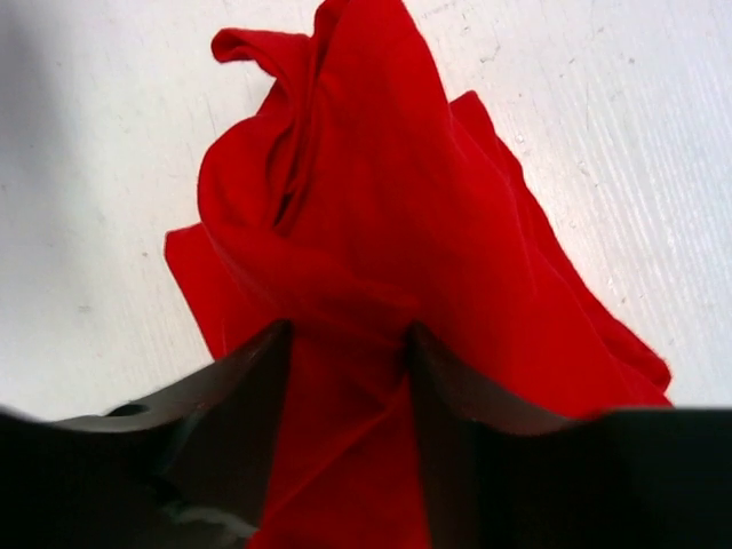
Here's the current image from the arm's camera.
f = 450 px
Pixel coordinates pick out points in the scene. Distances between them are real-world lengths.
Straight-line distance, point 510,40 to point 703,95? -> roughly 0.09 m
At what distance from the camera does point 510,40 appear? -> roughly 0.21 m
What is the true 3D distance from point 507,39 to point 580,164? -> roughly 0.07 m
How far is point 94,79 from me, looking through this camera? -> roughly 0.24 m
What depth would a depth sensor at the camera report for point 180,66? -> roughly 0.23 m
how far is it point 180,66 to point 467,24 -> roughly 0.15 m
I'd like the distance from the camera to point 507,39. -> roughly 0.21 m
